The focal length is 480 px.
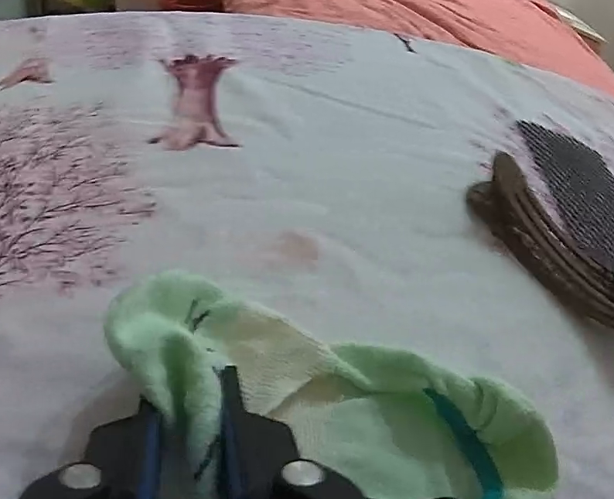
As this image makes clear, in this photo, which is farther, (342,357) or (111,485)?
(342,357)

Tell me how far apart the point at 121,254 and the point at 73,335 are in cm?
3.5

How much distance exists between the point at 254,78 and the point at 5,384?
7.79 inches

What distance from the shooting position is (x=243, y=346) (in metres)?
0.123

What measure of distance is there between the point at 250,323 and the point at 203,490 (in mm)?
48

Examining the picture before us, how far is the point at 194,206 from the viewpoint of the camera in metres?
0.172

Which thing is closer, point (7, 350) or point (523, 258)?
point (7, 350)

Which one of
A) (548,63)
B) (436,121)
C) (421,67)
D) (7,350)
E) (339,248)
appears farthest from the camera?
(548,63)

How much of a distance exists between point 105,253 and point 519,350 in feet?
0.492

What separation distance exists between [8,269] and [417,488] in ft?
0.474

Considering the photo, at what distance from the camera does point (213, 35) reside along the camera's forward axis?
0.283 metres

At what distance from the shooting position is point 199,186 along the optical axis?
7.11 inches

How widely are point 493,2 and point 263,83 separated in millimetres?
1715

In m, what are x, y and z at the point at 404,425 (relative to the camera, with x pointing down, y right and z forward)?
(0.048, 0.029, 0.125)

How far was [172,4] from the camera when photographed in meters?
1.531

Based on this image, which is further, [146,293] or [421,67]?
[421,67]

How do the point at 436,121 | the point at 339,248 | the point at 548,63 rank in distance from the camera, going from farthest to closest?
1. the point at 548,63
2. the point at 436,121
3. the point at 339,248

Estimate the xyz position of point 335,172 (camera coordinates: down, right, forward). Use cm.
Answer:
(-3.3, 1.3, 20.2)

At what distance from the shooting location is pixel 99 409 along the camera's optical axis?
114 mm

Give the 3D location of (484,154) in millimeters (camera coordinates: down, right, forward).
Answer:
(-51, 98, 243)

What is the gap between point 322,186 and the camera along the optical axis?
0.194 metres

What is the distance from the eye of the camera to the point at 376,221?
7.34 inches

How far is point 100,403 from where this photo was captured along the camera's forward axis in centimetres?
11.5
